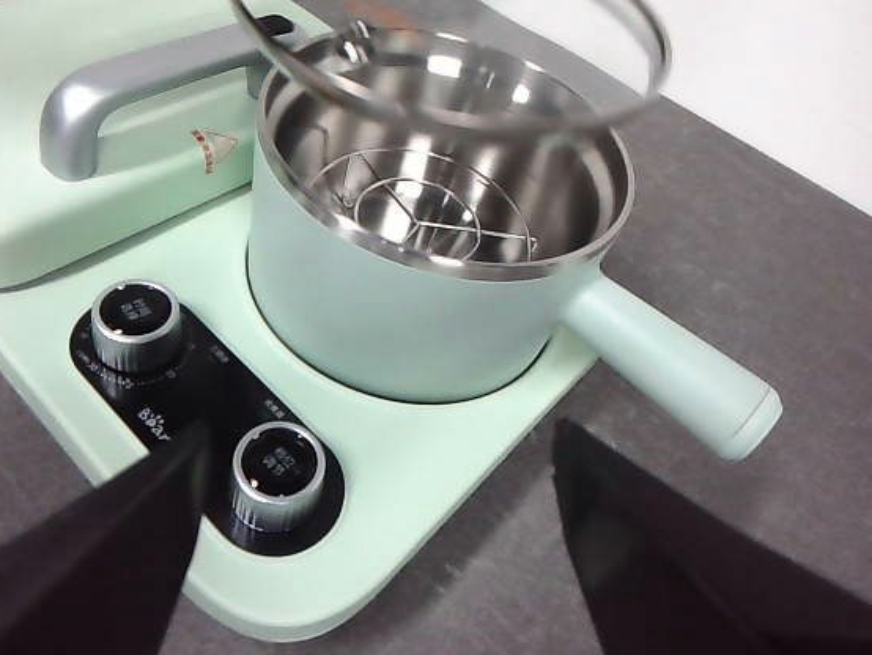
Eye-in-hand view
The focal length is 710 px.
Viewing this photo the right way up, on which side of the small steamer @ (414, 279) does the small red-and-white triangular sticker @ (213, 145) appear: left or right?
left
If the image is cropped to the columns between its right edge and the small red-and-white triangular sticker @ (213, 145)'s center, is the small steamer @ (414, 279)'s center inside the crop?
yes
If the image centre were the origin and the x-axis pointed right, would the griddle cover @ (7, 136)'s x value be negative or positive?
negative
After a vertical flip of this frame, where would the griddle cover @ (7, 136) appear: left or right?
left
